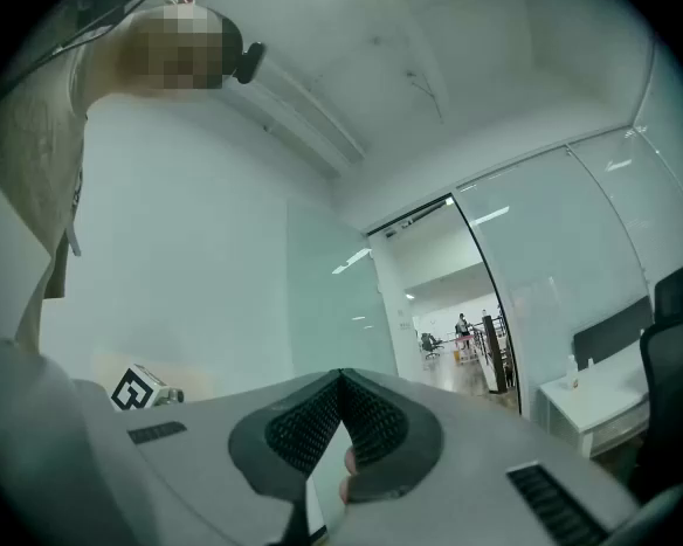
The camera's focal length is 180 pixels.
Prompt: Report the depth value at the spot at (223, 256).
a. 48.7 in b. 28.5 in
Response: b

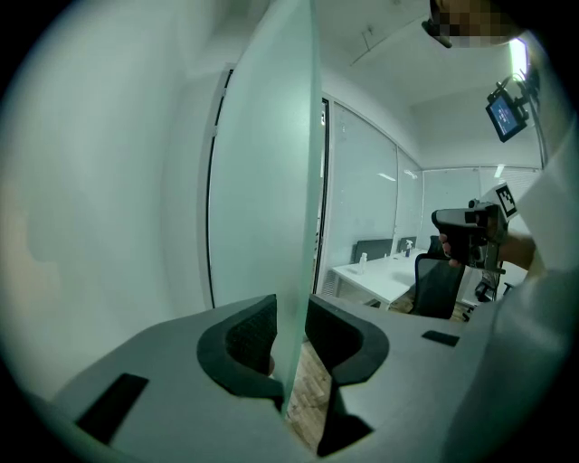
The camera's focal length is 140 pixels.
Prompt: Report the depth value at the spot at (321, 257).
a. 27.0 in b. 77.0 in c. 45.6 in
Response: c

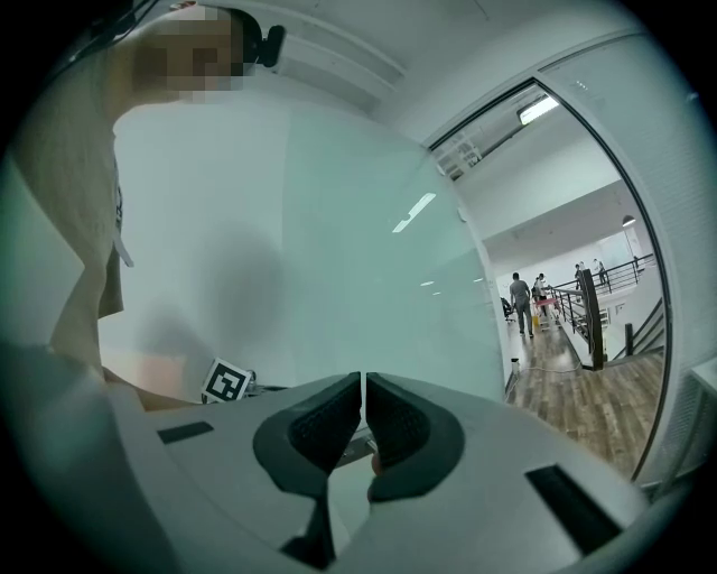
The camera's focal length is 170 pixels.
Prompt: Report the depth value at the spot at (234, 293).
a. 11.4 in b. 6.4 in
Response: a

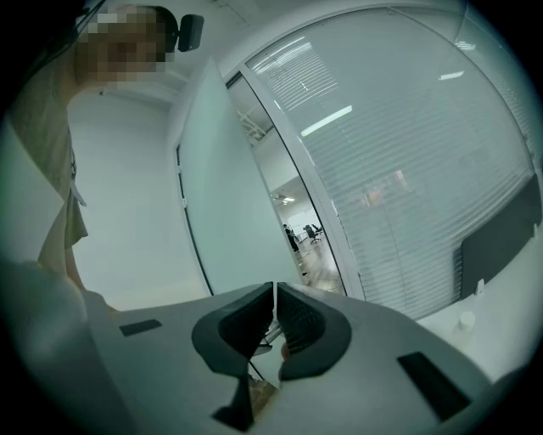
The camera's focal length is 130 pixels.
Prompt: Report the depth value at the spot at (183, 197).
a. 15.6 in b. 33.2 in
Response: b

